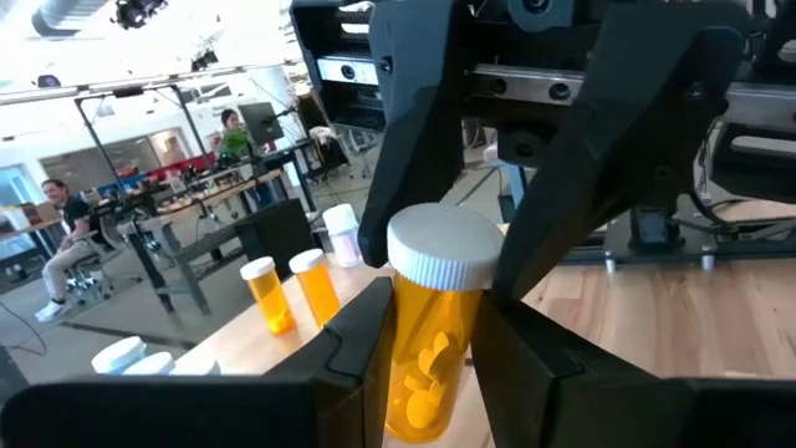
the yellow medicine bottle @ [258, 273] or the white cap @ [443, 238] in front: the white cap
the white cap @ [443, 238] width estimate: 2.4 cm
estimated depth of the yellow-orange medicine bottle @ [307, 263]: 30.1 cm
the yellow medicine bottle @ [258, 273] distance from the yellow-orange medicine bottle @ [307, 263]: 5.1 cm
